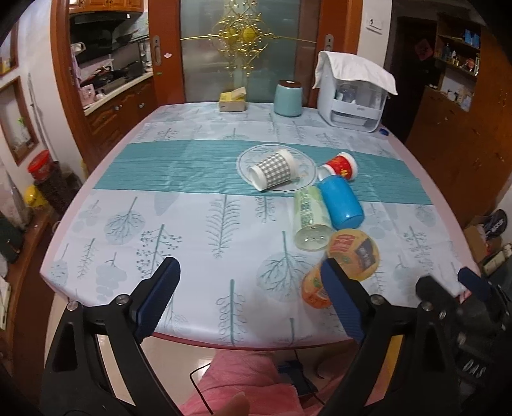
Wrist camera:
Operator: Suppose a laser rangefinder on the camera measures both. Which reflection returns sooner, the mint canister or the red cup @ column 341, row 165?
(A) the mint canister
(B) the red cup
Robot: B
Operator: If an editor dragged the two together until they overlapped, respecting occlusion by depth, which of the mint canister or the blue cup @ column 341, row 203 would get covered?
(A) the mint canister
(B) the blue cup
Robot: A
